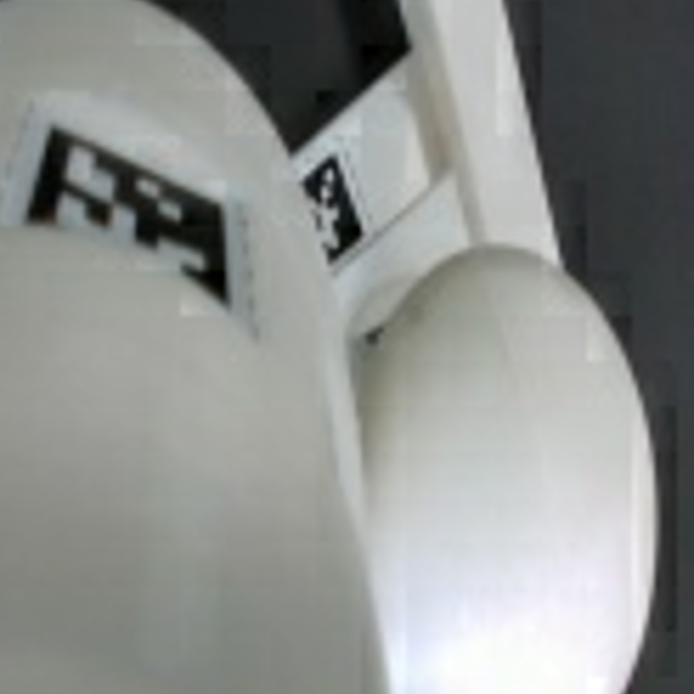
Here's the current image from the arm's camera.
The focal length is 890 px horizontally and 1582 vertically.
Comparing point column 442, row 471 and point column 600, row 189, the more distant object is point column 600, row 189.
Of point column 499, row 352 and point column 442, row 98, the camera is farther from point column 442, row 98.
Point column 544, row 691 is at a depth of 16.6 centimetres.
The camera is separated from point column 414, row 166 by 27.7 centimetres.
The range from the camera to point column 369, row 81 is 29.1 centimetres.
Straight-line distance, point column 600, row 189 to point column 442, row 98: 7.0 centimetres.
